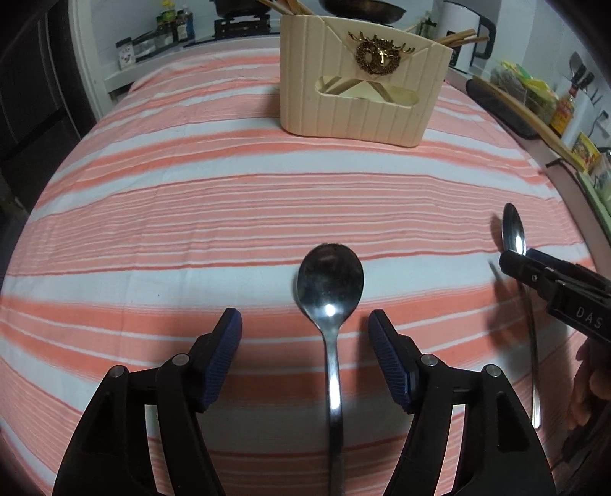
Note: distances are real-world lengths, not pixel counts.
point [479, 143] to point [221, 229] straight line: 36.8cm
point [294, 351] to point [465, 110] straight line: 51.7cm
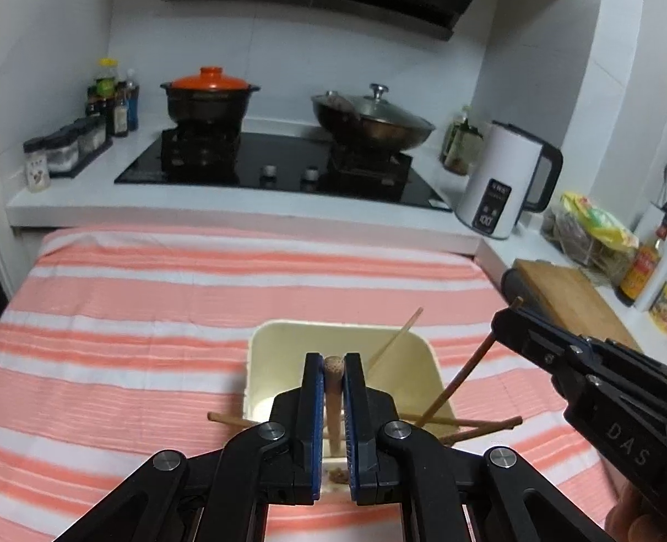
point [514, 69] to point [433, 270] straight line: 75.6cm
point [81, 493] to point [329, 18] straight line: 121.0cm
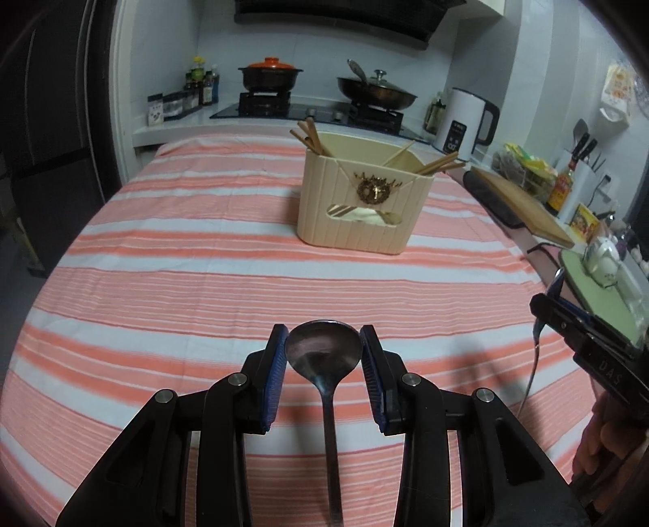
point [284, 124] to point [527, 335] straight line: 75.0cm
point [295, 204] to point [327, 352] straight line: 33.5cm
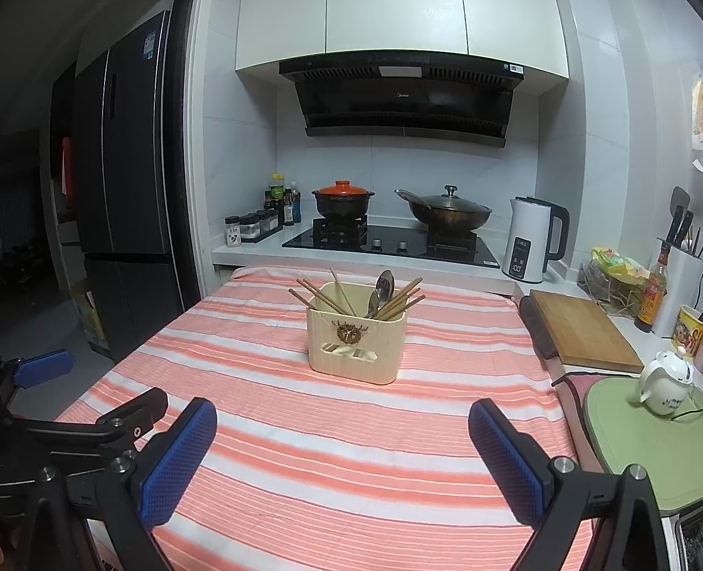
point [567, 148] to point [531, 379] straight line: 88.0cm
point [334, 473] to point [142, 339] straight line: 139.5cm
